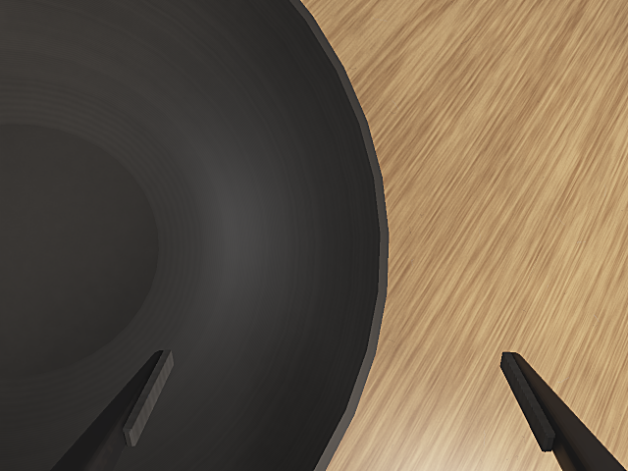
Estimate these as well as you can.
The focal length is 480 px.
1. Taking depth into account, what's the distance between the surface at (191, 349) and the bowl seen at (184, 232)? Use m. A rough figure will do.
It comes to 0.04 m.
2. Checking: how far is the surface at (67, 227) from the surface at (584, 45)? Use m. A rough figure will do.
roughly 0.30 m
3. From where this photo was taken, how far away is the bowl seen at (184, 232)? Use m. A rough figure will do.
It's roughly 0.17 m from the lens.
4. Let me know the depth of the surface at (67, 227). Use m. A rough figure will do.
The camera is 0.16 m from the surface at (67, 227).
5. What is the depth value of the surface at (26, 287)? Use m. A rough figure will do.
The camera is 0.15 m from the surface at (26, 287).
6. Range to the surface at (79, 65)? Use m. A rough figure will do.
About 0.16 m.
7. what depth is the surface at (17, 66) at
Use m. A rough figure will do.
Somewhere near 0.15 m.
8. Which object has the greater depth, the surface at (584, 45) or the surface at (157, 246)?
Farther: the surface at (584, 45)
